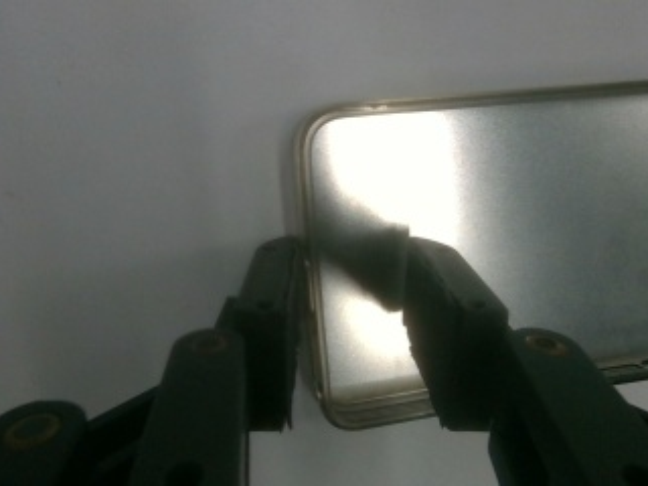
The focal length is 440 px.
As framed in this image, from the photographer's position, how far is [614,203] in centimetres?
12.3

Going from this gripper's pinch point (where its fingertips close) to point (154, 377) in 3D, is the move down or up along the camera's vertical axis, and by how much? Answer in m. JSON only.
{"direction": "down", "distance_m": 0.028}

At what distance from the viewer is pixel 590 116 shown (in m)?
0.11

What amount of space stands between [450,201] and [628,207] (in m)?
0.05

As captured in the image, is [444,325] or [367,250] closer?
[444,325]

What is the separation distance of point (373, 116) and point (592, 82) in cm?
5.7

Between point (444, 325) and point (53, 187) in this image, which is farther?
point (53, 187)

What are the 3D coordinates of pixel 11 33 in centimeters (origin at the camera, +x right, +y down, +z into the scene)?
(-6.3, -4.2, 8.6)

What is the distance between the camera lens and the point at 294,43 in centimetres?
9.7

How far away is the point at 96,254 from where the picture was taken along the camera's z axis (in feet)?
0.33

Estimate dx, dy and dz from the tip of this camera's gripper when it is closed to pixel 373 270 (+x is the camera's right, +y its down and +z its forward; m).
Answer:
(0.007, 0.001, 0.002)

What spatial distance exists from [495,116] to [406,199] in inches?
1.17

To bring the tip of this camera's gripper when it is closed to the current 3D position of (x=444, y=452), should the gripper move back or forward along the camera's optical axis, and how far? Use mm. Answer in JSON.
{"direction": "forward", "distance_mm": 22}

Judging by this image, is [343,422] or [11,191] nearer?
[11,191]

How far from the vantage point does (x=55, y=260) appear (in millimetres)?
100

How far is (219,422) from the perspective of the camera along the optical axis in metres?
0.05

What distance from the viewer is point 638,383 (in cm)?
13.5

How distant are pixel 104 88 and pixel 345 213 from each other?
60 millimetres

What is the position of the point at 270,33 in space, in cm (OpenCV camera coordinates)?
(-1.2, -4.6, 9.5)

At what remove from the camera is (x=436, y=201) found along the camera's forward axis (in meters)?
0.11

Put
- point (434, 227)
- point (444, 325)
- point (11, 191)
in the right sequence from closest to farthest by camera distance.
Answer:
1. point (444, 325)
2. point (11, 191)
3. point (434, 227)

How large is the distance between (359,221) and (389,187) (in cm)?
1.1

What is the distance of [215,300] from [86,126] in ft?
0.16

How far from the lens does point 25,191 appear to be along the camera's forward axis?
9.5 centimetres

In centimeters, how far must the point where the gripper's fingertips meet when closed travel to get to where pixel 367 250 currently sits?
0.7

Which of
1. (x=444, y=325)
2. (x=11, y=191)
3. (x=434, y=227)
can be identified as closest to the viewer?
(x=444, y=325)

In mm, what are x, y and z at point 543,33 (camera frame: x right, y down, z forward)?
(52, -50, 106)
